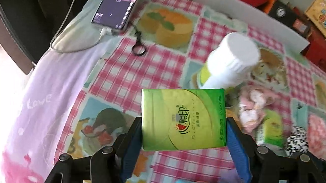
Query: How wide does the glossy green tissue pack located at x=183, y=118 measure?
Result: 5.9 cm
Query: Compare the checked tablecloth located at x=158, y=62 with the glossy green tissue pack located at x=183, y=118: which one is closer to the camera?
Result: the glossy green tissue pack
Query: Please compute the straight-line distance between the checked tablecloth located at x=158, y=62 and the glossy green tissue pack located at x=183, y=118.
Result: 16.3 cm
